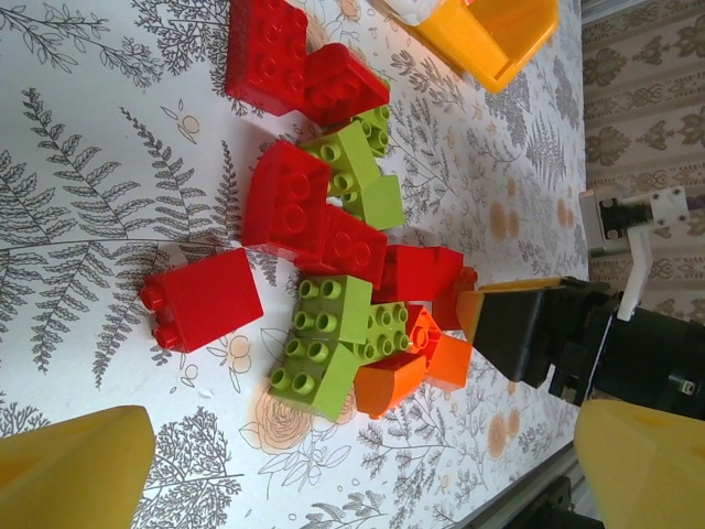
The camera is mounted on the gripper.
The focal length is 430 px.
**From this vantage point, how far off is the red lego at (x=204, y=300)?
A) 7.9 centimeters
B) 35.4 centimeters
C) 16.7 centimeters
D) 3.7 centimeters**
C

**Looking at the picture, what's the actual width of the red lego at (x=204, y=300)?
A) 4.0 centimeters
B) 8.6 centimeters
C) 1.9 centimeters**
A

